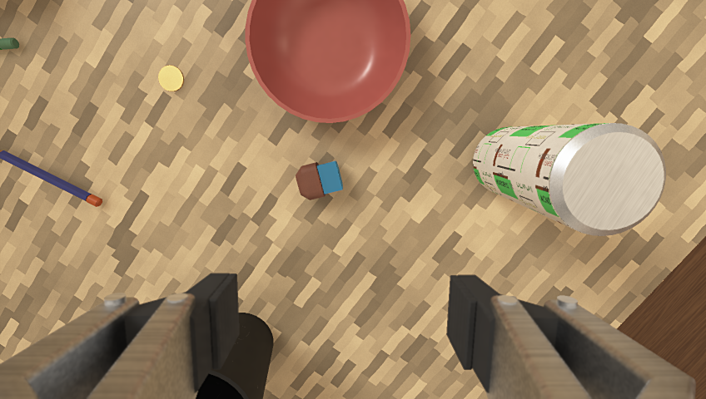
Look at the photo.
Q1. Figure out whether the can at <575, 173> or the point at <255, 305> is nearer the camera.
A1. the can at <575, 173>

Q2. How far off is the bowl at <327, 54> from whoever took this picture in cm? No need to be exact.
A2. around 29 cm

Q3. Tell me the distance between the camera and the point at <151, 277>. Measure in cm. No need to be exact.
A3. around 33 cm

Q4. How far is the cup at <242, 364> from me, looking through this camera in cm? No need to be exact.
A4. around 26 cm

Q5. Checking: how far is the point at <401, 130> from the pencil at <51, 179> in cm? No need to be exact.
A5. around 29 cm

